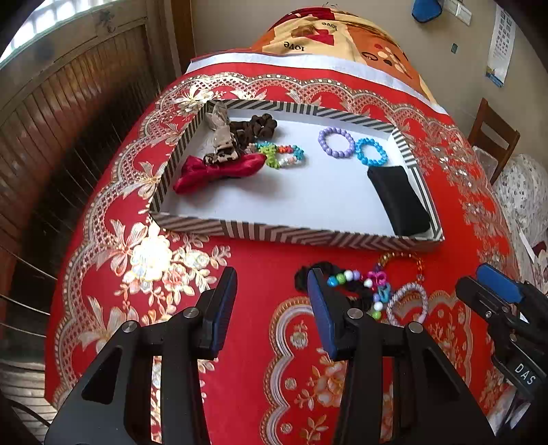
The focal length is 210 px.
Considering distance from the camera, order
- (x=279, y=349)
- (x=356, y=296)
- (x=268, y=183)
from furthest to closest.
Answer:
(x=268, y=183) → (x=356, y=296) → (x=279, y=349)

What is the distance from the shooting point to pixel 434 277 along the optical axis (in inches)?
8.01

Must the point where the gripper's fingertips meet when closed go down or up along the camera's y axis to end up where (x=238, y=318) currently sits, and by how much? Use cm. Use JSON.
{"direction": "down", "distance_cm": 5.2}

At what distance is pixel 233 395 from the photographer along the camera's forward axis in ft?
0.47

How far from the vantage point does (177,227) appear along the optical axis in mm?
204

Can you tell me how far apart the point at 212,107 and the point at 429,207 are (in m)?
0.36

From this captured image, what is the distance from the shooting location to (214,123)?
272 millimetres

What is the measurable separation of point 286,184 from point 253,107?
15.8 cm

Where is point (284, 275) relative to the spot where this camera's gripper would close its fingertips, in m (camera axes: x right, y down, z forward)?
(0.014, 0.015, 0.072)

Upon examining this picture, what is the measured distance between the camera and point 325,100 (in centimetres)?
35.8

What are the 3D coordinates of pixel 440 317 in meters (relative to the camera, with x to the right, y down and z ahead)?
(0.208, 0.114, 0.177)

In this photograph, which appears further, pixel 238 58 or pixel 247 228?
pixel 238 58

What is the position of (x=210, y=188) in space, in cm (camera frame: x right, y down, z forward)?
(-7.3, -4.3, 24.6)

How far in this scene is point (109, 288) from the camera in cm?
17.9

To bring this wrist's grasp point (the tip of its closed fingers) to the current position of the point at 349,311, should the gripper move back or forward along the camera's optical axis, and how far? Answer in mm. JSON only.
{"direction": "back", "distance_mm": 52}

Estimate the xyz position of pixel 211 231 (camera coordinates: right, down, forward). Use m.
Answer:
(-0.060, 0.007, 0.205)

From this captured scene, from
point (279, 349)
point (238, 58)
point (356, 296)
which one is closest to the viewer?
point (279, 349)

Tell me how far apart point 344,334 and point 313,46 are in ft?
1.91

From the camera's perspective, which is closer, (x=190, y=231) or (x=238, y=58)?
(x=190, y=231)

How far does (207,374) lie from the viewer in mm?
150

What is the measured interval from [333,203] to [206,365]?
222mm

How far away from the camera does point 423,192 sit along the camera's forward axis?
0.23 m

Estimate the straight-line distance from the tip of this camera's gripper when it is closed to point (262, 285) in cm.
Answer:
7.1

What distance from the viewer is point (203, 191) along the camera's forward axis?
24.4cm

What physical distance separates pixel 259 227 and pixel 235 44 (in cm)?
77.9

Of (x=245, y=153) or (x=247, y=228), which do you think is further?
(x=245, y=153)

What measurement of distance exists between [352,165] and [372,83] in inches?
11.26
